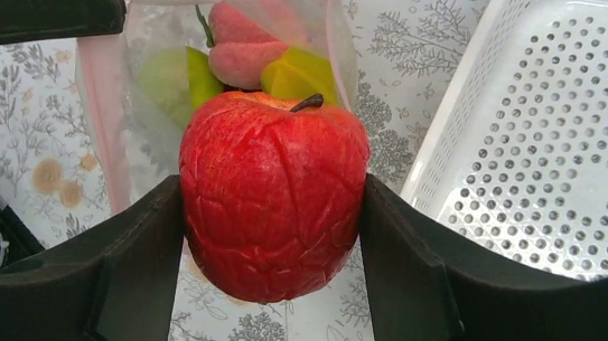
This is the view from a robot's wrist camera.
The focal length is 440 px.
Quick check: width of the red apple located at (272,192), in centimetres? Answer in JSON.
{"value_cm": 5.3}
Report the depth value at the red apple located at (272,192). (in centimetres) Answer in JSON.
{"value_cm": 11.6}
